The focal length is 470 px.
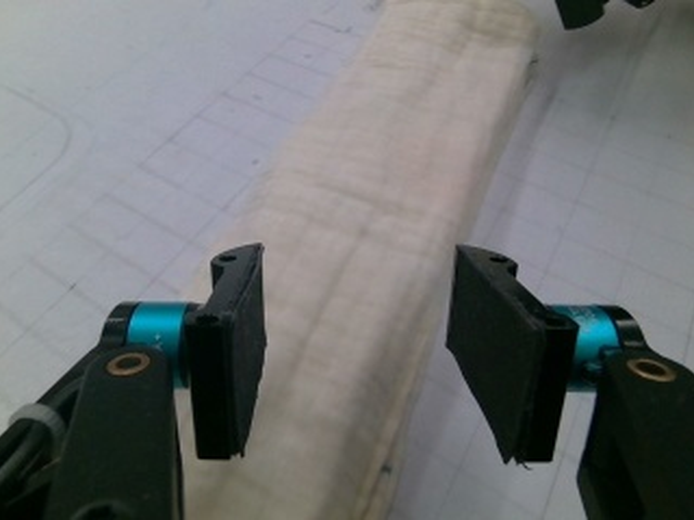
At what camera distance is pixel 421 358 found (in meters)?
0.151

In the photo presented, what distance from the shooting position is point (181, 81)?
23.8 centimetres

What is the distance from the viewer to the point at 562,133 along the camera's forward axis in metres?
0.224

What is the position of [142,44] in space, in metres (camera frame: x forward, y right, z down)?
(0.255, -0.115, -0.121)

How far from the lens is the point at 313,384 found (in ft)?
0.434

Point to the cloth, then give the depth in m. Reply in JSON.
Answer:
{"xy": [384, 196], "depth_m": 0.166}

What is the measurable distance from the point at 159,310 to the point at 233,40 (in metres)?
0.227

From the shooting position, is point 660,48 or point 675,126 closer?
point 675,126

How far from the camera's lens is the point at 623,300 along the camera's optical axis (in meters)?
0.174

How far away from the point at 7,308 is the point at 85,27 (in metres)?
0.189

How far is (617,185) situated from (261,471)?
0.182 metres

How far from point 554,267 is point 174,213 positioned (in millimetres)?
149

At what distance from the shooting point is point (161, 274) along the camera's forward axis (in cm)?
17.1

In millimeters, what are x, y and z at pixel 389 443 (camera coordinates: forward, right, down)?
(137, 12, 53)

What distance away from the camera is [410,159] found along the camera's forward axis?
177 mm

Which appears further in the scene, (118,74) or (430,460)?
(118,74)

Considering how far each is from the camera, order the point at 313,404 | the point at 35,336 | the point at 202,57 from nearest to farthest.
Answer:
the point at 313,404 → the point at 35,336 → the point at 202,57

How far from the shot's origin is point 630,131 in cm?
22.6
